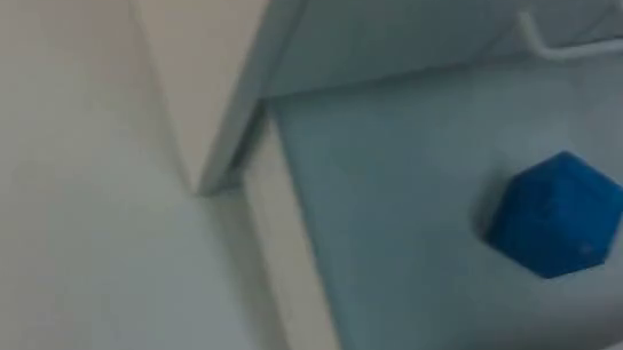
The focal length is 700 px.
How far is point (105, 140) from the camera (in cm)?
41.5
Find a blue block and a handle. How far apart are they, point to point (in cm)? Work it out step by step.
Blue block: at (558, 214), depth ≈ 40.1 cm
Handle: at (537, 46), depth ≈ 35.4 cm
Offset in the image plane ≈ 8.6 cm
Depth offset = 40.1 − 35.4 = 4.7 cm
Straight-line distance = √(offset in the image plane² + depth offset²) = √(8.6² + 4.7²) = 9.8 cm
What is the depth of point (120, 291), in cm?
38.4
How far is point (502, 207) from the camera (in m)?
0.445
